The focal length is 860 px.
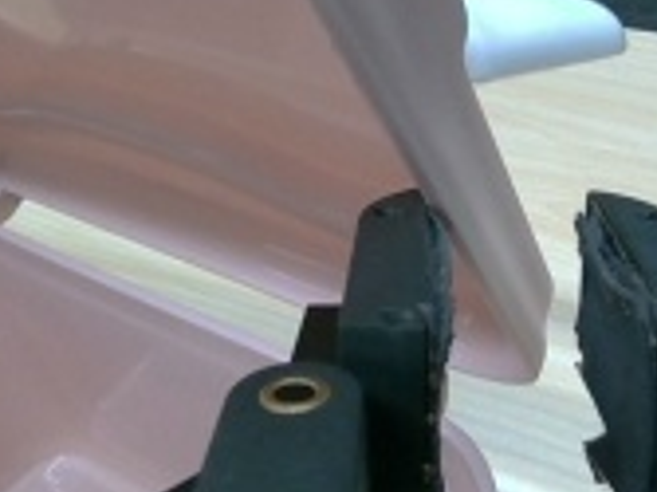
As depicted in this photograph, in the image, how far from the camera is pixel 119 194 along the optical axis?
207mm

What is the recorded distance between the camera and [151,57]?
0.557 ft

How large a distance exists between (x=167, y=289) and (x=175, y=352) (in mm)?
184

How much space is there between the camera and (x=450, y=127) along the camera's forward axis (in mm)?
89

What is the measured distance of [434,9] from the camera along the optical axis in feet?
0.27

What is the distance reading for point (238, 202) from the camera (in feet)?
0.60

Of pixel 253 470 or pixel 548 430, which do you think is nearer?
pixel 253 470

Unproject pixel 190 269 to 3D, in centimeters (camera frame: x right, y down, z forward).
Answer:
(-6.4, 1.1, 42.3)

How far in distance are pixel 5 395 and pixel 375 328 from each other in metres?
0.27

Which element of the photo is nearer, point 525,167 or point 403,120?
point 403,120

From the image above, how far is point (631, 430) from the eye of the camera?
83mm

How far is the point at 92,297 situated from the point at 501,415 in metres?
0.16

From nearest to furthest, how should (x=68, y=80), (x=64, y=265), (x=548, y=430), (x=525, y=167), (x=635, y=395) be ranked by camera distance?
(x=635, y=395), (x=68, y=80), (x=64, y=265), (x=548, y=430), (x=525, y=167)

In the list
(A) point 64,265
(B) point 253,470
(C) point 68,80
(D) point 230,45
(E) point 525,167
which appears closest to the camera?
(B) point 253,470

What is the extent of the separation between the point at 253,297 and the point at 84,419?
0.10m

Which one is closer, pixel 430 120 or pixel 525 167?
pixel 430 120

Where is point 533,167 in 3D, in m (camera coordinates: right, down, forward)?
(0.103, -0.040, 0.422)

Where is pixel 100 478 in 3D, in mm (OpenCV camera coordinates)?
(-83, 85, 333)

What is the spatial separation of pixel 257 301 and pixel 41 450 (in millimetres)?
106

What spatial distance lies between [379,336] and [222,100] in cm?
10.4

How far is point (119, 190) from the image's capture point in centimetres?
20.6

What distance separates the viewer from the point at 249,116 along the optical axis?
16.7 cm

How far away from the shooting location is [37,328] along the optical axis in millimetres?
280
